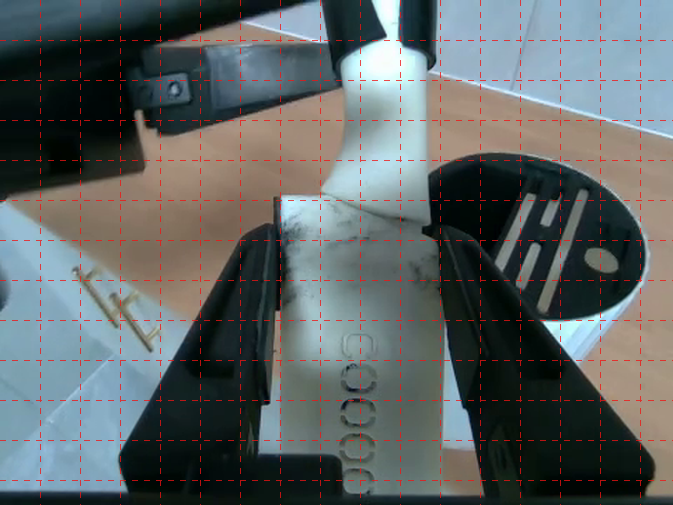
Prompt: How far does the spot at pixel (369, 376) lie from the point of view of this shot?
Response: 11.9 centimetres, roughly.

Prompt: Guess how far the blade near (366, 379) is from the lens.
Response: 11.9 centimetres.

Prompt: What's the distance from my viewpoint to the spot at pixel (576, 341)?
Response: Around 25.7 centimetres.

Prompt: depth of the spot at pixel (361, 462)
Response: Looks like 11.9 centimetres.

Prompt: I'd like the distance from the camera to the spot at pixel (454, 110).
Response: I'd estimate 73.7 centimetres.

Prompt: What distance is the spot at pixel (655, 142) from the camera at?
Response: Close to 65.5 centimetres.

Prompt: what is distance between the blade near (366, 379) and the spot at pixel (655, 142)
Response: Close to 72.2 centimetres.

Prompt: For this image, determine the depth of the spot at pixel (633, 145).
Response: I'd estimate 65.4 centimetres.

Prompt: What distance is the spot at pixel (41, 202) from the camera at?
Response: Approximately 64.0 centimetres.

